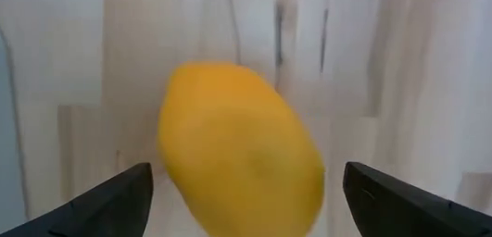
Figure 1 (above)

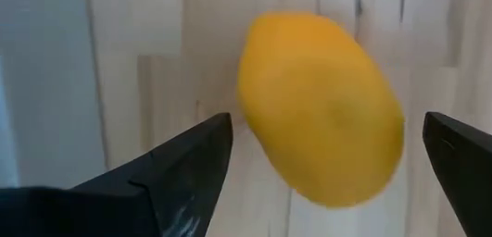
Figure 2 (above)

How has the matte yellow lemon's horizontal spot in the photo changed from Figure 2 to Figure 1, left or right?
left
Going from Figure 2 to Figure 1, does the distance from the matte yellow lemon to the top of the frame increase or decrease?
increase
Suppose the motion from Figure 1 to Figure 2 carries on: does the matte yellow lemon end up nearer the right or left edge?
right
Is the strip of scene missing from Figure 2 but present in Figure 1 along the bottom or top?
top
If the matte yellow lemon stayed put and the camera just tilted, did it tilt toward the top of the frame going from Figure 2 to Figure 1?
yes
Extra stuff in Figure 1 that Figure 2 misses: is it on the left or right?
right
